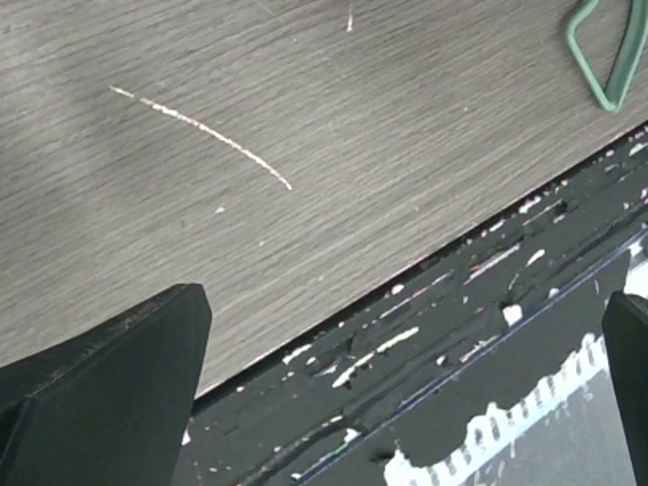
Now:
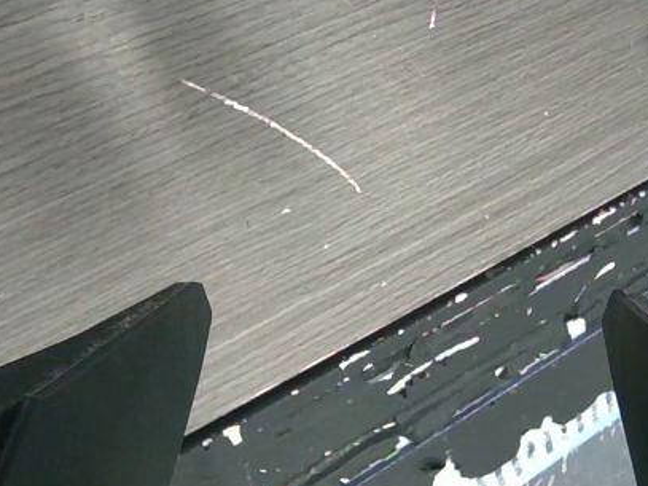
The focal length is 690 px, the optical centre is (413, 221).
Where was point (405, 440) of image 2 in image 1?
[353, 432]
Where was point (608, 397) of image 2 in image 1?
[550, 381]
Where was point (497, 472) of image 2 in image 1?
[447, 460]
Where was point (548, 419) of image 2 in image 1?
[492, 405]
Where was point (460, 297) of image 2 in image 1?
[397, 288]
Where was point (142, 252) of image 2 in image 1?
[79, 255]
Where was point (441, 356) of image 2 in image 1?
[382, 347]
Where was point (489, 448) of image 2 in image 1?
[437, 437]
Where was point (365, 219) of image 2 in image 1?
[298, 215]
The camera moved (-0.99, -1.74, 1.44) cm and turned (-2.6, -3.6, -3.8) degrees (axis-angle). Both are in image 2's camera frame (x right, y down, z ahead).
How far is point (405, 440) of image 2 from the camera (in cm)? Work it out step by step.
Match in image 1: (353, 432)
Lens distortion: small
Corrected for the turn = (353, 432) rotated by (2.6, 3.6, 3.8) degrees = (384, 395)
Shift in y = 395 - 440 = -45 px
Pixels from centre = 395 - 221 = 174 px
Depth = (focal length × move down - pixels from centre × move ahead) / shift = (690 × (-1.74) - 174 × 1.44) / (-45) = (-1200.6 - 250.56) / (-45) = -1451.16 / (-45) = 32.2 cm
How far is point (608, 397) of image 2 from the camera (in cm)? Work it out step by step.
Match in image 1: (550, 381)
Lens distortion: small
Corrected for the turn = (550, 381) rotated by (2.6, 3.6, 3.8) degrees = (584, 361)
Shift in y = 361 - 397 = -36 px
Pixels from centre = 361 - 221 = 140 px
Depth = (focal length × move down - pixels from centre × move ahead) / shift = (690 × (-1.74) - 140 × 1.44) / (-36) = (-1200.6 - 201.6) / (-36) = -1402.2 / (-36) = 39.0 cm
